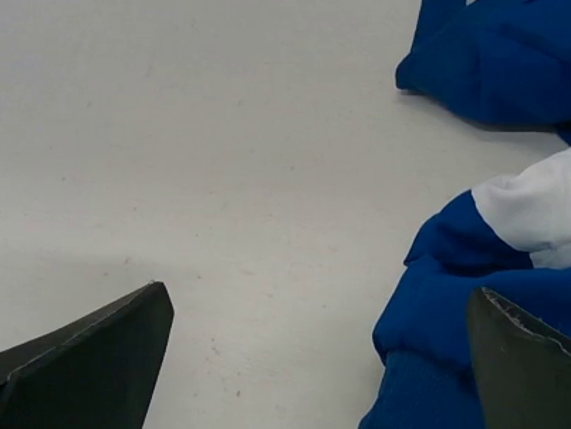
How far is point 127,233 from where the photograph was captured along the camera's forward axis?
1.422 feet

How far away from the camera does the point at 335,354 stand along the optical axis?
31.3 cm

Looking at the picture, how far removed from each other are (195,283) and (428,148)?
17.9 cm

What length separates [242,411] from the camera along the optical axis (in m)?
0.32

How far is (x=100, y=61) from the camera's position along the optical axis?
1.873ft

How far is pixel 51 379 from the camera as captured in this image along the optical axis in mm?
94

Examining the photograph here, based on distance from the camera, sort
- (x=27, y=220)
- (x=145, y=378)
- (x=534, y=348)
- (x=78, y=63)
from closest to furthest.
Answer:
(x=534, y=348) → (x=145, y=378) → (x=27, y=220) → (x=78, y=63)

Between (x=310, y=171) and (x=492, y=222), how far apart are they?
15.9 centimetres

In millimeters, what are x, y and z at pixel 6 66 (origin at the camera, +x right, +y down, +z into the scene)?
(-304, -161, 644)

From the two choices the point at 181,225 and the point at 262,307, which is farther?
the point at 181,225

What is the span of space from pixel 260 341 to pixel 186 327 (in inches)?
2.23

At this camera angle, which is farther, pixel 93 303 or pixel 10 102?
pixel 10 102

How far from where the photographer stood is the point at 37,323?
0.42 metres

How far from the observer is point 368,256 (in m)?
0.34

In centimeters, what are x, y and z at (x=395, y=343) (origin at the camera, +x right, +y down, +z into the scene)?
(4.9, 5.7, 24.1)

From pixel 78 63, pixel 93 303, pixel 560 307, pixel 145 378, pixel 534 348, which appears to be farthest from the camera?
pixel 78 63

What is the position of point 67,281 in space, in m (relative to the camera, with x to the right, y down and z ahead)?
(-0.164, 0.052, 0.434)

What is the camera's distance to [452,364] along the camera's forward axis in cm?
22.2

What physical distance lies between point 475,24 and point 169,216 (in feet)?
0.82

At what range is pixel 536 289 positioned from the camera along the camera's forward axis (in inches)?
9.22

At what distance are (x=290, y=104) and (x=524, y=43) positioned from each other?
0.19 metres

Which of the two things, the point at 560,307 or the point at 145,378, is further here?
the point at 560,307

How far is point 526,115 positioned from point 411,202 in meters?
0.08
